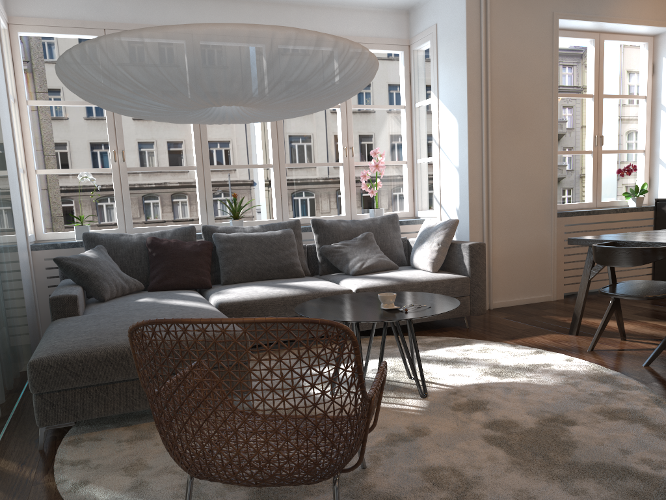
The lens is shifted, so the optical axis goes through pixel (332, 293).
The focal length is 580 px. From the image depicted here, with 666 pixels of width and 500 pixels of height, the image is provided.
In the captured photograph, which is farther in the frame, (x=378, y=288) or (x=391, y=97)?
(x=391, y=97)

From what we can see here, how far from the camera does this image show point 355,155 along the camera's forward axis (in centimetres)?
5379

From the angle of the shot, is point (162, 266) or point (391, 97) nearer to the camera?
point (162, 266)

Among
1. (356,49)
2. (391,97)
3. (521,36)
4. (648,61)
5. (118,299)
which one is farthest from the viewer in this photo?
(391,97)

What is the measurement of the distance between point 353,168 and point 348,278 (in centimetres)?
160

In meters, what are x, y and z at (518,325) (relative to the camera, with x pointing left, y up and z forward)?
(-1.43, -0.25, 4.42)

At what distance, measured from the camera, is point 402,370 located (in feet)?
11.0

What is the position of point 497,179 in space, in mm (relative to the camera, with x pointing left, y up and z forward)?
(-1429, 990, 5004)

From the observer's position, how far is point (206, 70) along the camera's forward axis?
216cm

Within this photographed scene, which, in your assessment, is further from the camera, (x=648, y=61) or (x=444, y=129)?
(x=648, y=61)

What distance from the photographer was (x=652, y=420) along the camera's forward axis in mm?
2461

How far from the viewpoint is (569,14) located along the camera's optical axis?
5.05 metres

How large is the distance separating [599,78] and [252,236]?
12.3 feet

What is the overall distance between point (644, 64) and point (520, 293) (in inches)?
520

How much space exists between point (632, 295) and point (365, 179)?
2785mm

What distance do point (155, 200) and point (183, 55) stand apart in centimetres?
5836

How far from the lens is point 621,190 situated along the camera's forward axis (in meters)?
46.0

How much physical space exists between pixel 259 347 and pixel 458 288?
154 centimetres

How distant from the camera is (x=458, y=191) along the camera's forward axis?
16.6 feet

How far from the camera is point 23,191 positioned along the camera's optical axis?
548 inches

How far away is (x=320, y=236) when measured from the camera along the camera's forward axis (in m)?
4.82

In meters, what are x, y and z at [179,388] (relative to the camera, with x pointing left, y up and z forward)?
(0.42, -0.26, 1.58)

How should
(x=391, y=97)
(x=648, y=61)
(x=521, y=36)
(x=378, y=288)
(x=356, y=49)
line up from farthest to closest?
1. (x=391, y=97)
2. (x=648, y=61)
3. (x=521, y=36)
4. (x=378, y=288)
5. (x=356, y=49)
